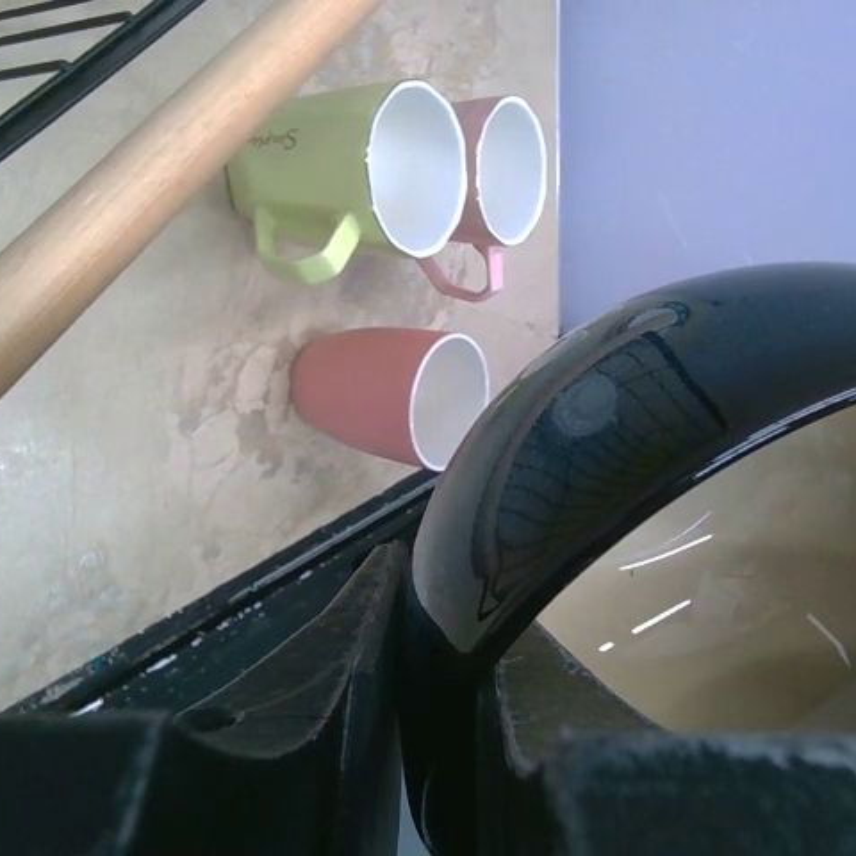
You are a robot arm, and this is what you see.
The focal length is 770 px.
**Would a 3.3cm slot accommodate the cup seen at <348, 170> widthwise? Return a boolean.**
false

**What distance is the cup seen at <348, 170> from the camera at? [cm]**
35.5cm

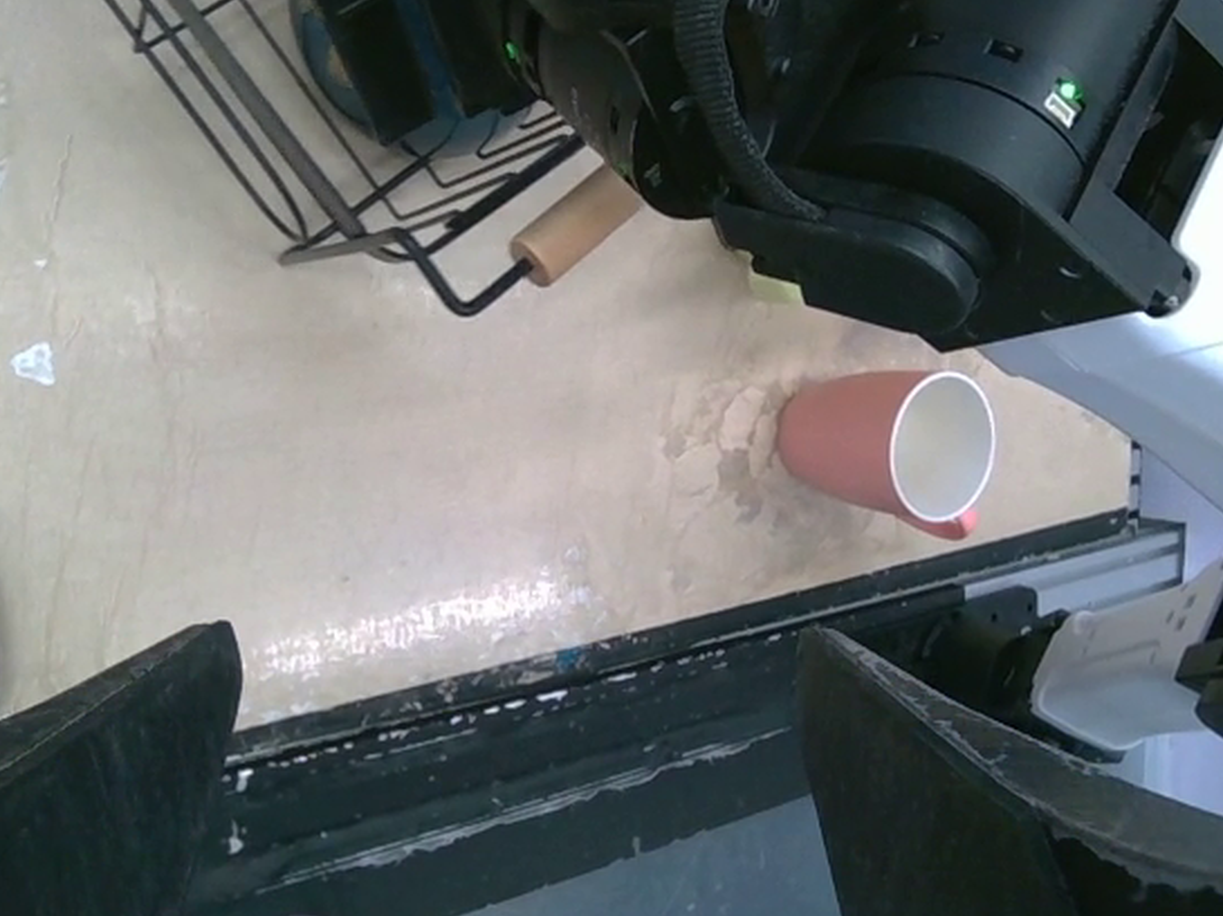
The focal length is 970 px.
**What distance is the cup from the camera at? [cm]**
51.0cm

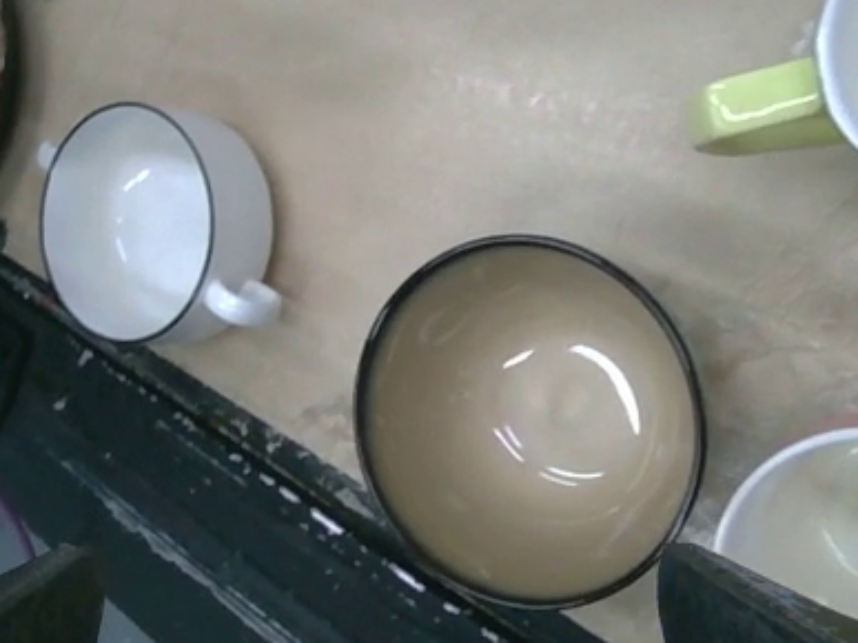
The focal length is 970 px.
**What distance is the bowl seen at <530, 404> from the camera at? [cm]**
38.1cm

